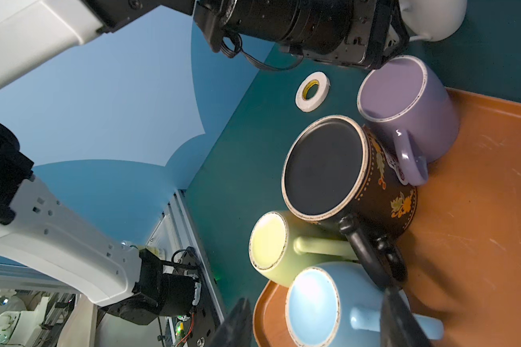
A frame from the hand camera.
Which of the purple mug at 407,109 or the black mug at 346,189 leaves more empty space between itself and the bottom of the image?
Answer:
the purple mug
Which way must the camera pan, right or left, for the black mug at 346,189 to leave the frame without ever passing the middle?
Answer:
left
